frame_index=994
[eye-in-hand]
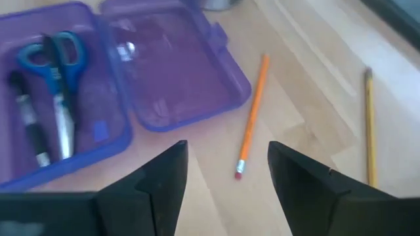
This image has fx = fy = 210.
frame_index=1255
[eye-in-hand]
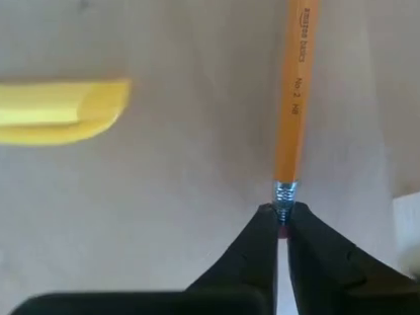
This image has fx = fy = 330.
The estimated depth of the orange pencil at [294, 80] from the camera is 9.1 centimetres.
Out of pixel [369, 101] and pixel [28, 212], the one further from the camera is pixel [28, 212].
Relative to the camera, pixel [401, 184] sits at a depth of 10.4 centimetres.
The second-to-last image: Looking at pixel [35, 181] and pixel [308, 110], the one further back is pixel [308, 110].
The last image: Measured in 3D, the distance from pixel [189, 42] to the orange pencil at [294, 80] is 3.1 centimetres.
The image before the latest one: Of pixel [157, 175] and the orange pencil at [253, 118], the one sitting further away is the orange pencil at [253, 118].
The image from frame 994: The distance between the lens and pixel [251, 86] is 28.0 centimetres.
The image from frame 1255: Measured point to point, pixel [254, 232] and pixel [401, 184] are 6.0 centimetres apart.
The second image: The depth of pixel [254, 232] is 8.0 centimetres.
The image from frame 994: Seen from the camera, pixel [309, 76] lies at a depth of 29.3 centimetres.
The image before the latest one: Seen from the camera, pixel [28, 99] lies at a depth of 24.6 centimetres.
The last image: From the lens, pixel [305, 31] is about 8.5 centimetres away.
